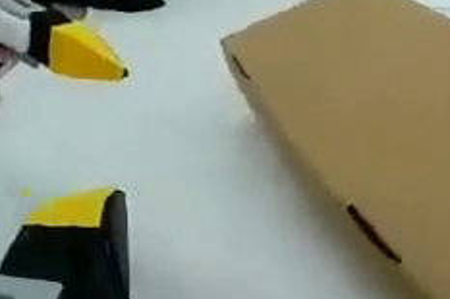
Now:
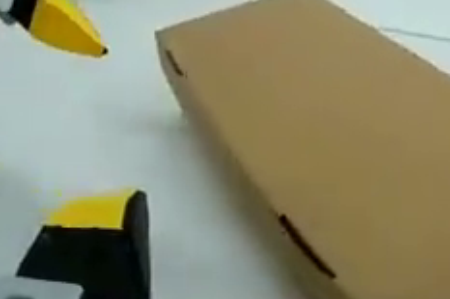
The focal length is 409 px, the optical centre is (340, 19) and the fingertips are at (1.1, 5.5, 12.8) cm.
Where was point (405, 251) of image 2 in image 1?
out of view
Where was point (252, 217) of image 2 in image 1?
[323, 208]
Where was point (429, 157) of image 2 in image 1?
out of view
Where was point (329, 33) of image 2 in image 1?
[388, 21]
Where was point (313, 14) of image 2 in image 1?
[372, 4]
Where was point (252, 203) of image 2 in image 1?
[321, 196]
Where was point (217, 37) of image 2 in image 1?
[279, 38]
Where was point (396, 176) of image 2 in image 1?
out of view
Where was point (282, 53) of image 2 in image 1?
[343, 46]
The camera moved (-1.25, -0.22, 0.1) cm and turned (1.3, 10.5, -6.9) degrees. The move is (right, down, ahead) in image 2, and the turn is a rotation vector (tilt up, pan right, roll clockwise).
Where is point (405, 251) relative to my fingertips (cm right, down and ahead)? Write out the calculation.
Same point in image 1: out of view, so can't triangulate
Depth by eye ≈ 15.4 cm
Right of the camera ≈ 2.8 cm
Down from the camera ≈ 10.0 cm
From the fingertips = (right, down, depth) - fingertips = (2.8, 10.0, 15.4) - (1.1, 5.5, 12.8) = (1.7, 4.5, 2.6) cm
Between the fingers? no
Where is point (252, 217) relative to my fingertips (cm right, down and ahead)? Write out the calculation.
Same point in image 1: (323, 208)
Lens distortion: too large to triangulate
Depth by eye ≈ 23.6 cm
Right of the camera ≈ -5.7 cm
Down from the camera ≈ 12.7 cm
From the fingertips = (right, down, depth) - fingertips = (-5.7, 12.7, 23.6) - (1.1, 5.5, 12.8) = (-6.8, 7.2, 10.8) cm
Between the fingers? no
